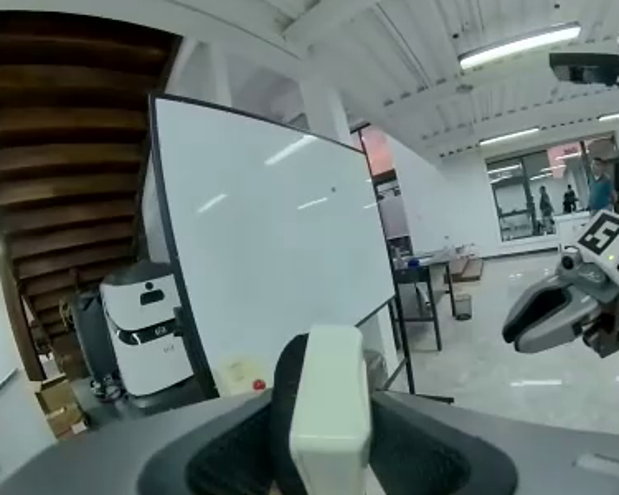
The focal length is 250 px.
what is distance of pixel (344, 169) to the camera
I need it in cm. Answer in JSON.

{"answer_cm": 123.8}

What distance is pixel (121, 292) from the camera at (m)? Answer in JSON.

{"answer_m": 1.379}

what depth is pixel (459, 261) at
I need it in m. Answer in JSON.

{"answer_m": 5.125}

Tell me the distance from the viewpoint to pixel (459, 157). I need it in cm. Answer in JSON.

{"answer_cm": 502.2}

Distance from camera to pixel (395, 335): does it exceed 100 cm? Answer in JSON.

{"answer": true}

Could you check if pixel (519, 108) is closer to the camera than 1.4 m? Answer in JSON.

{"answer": false}

